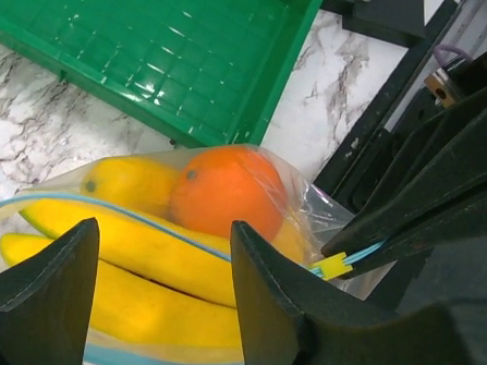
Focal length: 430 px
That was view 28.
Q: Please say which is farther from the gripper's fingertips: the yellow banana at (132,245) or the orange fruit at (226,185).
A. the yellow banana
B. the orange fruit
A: B
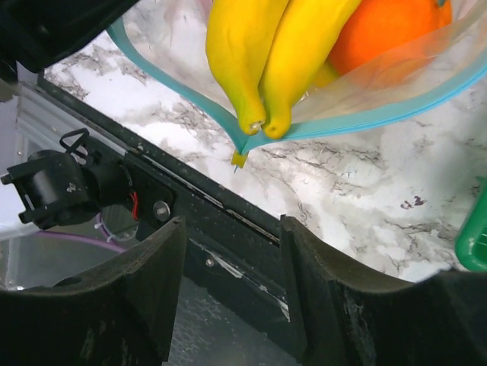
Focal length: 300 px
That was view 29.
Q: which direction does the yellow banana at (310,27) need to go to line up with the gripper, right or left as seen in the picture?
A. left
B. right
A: A
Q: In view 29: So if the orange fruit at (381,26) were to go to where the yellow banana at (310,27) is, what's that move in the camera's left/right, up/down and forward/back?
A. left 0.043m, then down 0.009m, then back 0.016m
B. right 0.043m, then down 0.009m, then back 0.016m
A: A
